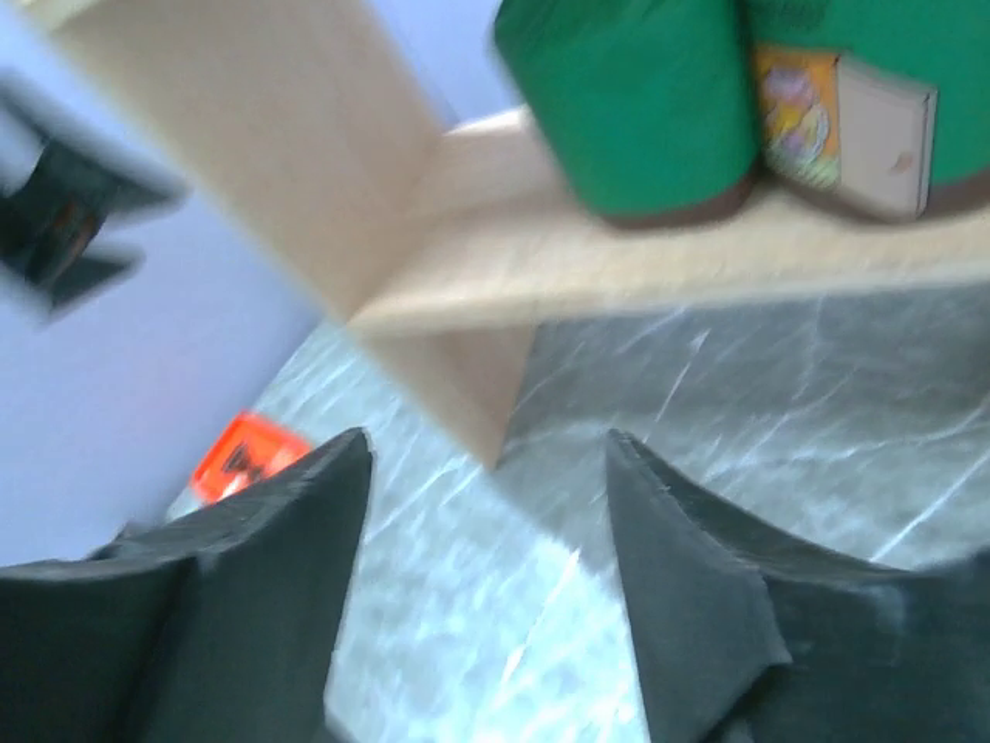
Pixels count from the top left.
Measured along the approach axis, the fingertips are short of the shelved green package located at x=638, y=92 by 6.5 in.
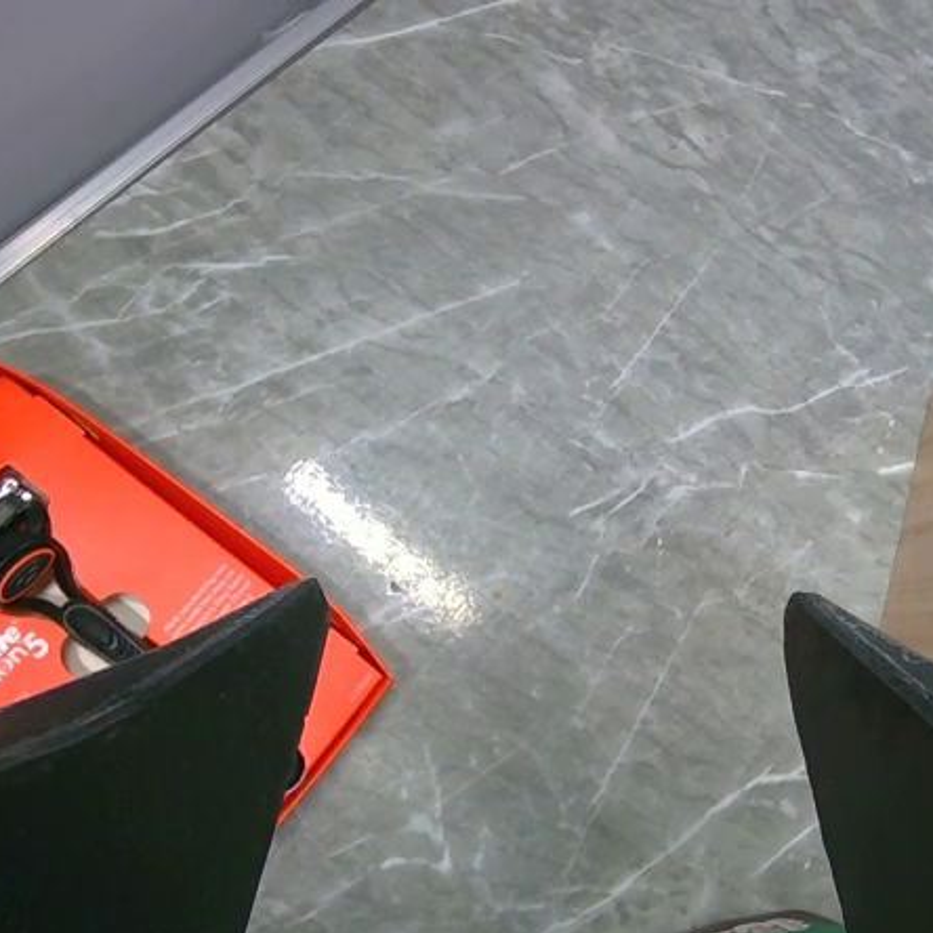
Measured along the approach axis, the fingertips are short of the orange razor box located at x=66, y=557 by 3.0 in.
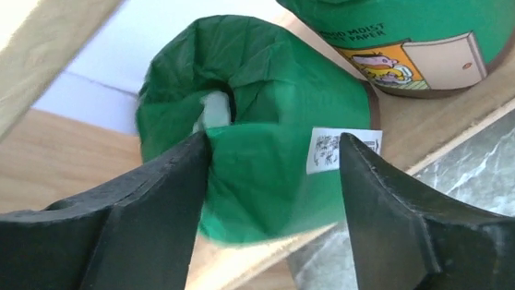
Measured along the approach axis, the fingertips are short of the shelved green package located at x=285, y=90 by 0.7 in.
